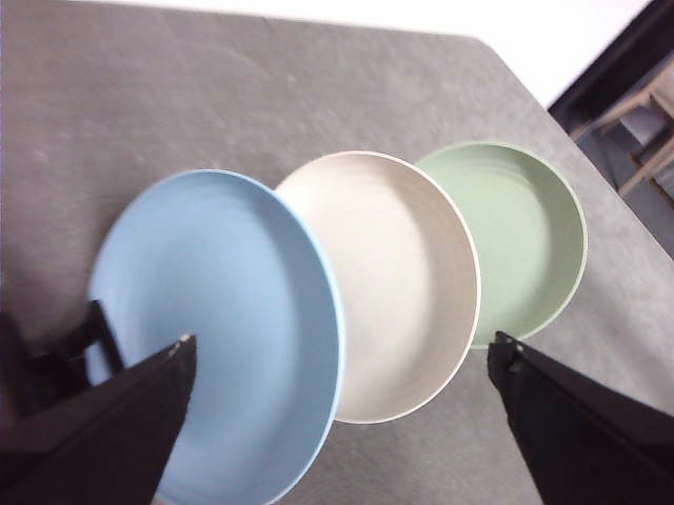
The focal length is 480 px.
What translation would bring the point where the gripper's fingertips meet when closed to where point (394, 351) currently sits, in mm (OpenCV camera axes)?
(37, 48, 226)

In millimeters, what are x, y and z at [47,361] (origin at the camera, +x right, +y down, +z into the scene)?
(-195, 71, 315)

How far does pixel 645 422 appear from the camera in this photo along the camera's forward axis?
84 millimetres

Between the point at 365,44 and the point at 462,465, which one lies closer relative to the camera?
the point at 462,465

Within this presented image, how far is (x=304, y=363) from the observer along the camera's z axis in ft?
0.87

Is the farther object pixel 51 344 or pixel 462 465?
pixel 462 465

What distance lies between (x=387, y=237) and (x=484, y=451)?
0.24 metres

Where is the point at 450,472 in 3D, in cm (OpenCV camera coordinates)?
(9.3, 19.5, 42.5)

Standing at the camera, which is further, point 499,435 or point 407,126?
point 407,126

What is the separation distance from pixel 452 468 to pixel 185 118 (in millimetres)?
446

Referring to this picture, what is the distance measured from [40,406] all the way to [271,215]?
18.7cm

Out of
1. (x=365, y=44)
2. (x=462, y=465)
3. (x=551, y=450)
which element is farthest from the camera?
(x=365, y=44)

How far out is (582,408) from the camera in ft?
0.30

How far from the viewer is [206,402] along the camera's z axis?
0.30 meters

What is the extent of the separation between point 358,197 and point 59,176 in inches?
10.48

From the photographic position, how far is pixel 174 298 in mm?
328

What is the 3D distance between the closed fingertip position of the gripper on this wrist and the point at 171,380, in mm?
45

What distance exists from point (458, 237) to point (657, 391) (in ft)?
1.59

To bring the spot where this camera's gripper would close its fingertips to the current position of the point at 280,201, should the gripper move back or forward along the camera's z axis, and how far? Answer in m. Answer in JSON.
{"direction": "forward", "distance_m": 0.136}

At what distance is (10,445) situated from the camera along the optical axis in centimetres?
7.6

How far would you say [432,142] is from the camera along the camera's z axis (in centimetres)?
72.2

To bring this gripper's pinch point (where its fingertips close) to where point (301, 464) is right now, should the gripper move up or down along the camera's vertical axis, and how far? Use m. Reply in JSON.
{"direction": "down", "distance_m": 0.081}

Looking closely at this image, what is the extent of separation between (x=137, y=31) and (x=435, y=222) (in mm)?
456

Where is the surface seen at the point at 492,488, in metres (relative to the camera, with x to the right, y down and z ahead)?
(0.133, 0.212, 0.433)

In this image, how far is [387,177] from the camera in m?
0.36

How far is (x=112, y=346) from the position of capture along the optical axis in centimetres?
29.6

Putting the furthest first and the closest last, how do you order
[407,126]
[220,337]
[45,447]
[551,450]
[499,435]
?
[407,126]
[499,435]
[220,337]
[551,450]
[45,447]
